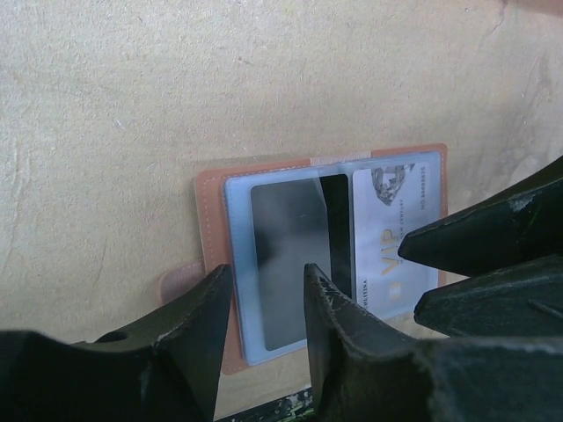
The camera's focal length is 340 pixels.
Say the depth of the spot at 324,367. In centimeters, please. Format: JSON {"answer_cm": 7.3}
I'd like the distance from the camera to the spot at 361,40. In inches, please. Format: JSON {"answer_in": 7.1}
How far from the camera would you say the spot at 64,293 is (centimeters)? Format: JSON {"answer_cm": 14.2}
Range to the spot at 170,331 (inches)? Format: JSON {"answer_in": 3.0}
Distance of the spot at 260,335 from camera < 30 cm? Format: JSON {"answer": true}
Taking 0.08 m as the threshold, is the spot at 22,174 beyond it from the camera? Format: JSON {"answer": true}
